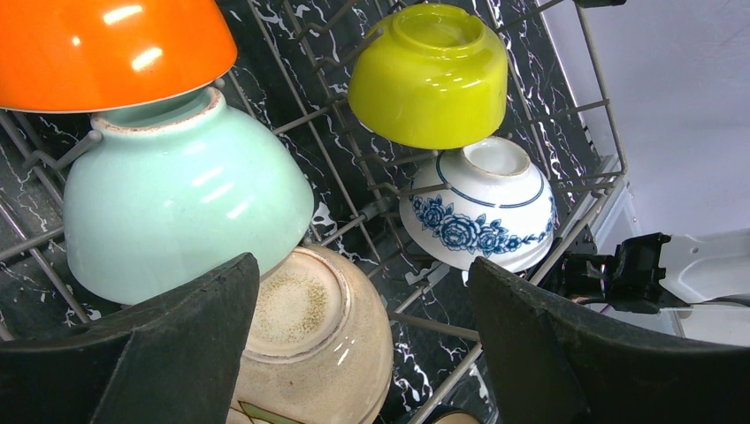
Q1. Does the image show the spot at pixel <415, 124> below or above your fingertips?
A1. Above.

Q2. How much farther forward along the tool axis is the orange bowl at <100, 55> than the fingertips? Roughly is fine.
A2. 56mm.

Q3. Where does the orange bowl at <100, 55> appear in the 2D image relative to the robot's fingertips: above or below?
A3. Above.

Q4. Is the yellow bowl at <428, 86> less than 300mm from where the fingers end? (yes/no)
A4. Yes.

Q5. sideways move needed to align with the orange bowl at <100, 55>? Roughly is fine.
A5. Left 99mm.

